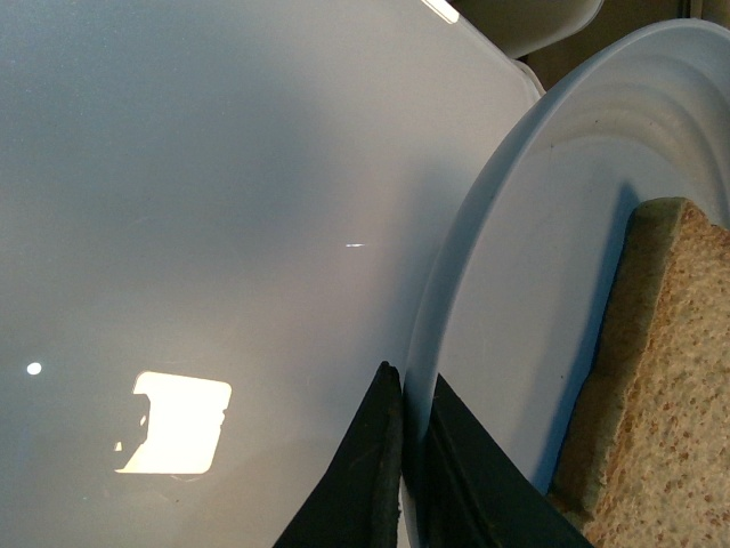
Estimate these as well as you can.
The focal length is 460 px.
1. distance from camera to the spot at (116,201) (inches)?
12 inches or so.
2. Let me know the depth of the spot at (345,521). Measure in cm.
6 centimeters or so.
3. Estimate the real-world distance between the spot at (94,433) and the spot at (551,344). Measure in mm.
Somewhere around 291 millimeters.
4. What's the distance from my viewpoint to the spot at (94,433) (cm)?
The camera is 29 centimeters from the spot at (94,433).
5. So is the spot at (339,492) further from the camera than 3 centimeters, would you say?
Yes
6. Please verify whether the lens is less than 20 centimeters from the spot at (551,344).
Yes
